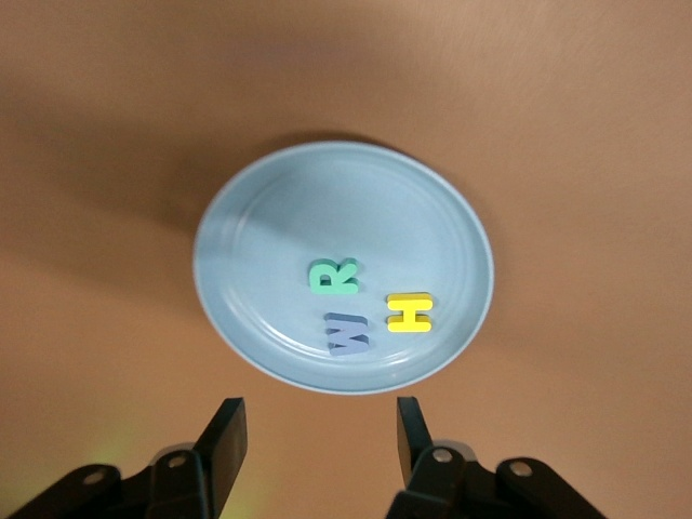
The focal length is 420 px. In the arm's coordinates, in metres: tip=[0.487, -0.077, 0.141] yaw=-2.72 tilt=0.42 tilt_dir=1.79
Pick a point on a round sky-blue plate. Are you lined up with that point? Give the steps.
Round sky-blue plate: at (337, 222)
Where the gripper would land: (347, 246)
Gap right in the picture ≈ -0.006 m
Gap up in the picture ≈ 0.018 m
Picture right, in the arm's axes = (cos(yaw), sin(yaw)) = (cos(-2.72), sin(-2.72)) = (-0.912, -0.409)
Picture up, in the arm's axes = (-sin(yaw), cos(yaw)) = (0.409, -0.912)
Move = gap right · picture right + gap up · picture up = -0.006 · (-0.912, -0.409) + 0.018 · (0.409, -0.912) = (0.013, -0.014) m
New position = tip + move = (0.487, -0.077) + (0.013, -0.014) = (0.500, -0.091) m
Distance to move = √(0.013² + (-0.014)²) = 0.019 m
Lined up (within 0.02 m)? 0.019 < 0.02, so yes
